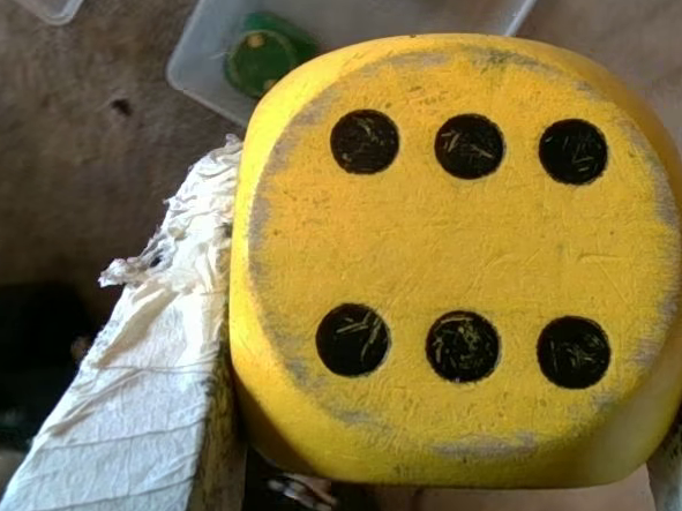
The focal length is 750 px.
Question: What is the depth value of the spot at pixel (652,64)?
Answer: Roughly 52.3 cm.

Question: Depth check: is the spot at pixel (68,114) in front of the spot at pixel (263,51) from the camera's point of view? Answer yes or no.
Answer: No.

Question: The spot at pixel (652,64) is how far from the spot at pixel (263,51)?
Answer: Roughly 28.1 cm.

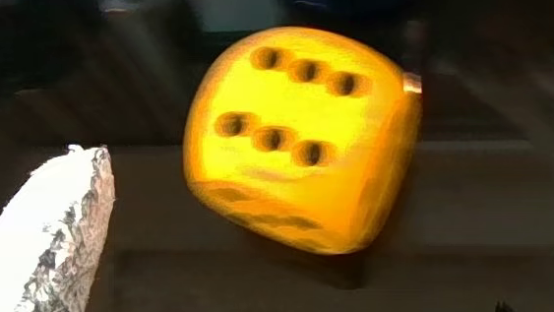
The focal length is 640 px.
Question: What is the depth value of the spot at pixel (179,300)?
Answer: Roughly 20.2 cm.

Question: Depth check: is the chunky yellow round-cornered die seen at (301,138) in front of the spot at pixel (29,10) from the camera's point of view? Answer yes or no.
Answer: Yes.

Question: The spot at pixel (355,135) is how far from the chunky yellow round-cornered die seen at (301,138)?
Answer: Roughly 1.4 cm.

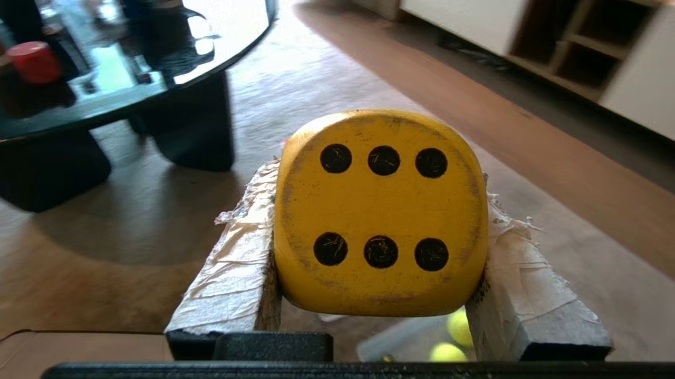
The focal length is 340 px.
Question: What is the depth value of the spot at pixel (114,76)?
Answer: Roughly 57.4 cm.

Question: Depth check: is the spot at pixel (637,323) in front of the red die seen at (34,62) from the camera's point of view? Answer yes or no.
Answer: No.

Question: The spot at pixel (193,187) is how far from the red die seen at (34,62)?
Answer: Roughly 50.8 cm.

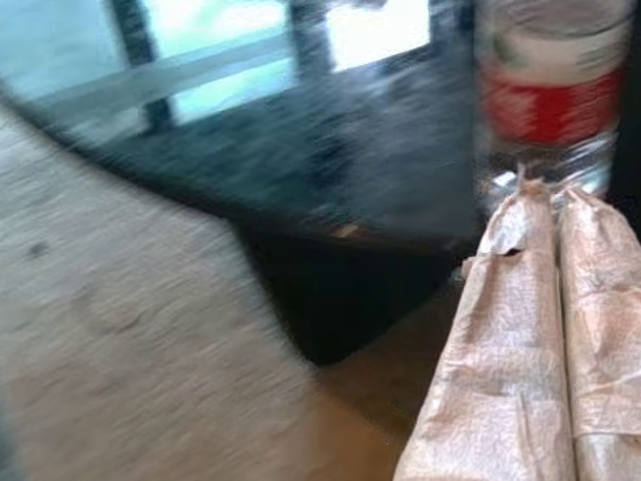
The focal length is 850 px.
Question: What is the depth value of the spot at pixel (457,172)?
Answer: Roughly 46.6 cm.

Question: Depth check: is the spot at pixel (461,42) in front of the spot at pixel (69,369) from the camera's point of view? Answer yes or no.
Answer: Yes.

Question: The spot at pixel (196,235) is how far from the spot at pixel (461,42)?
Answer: Roughly 61.5 cm.

